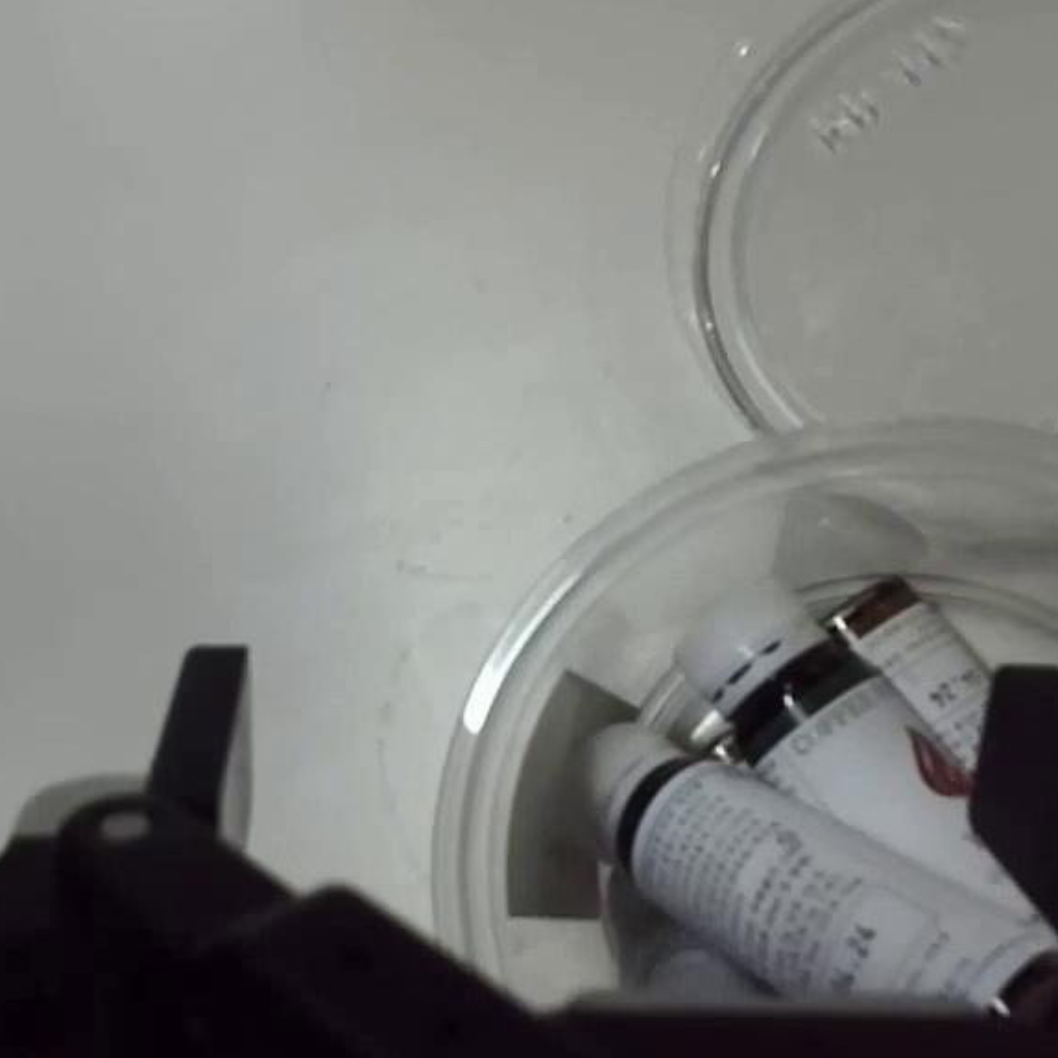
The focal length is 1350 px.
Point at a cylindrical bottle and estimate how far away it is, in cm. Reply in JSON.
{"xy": [824, 911], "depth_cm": 17.8}
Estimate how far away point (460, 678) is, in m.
0.27
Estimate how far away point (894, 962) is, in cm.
16.8
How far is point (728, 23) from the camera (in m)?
0.28
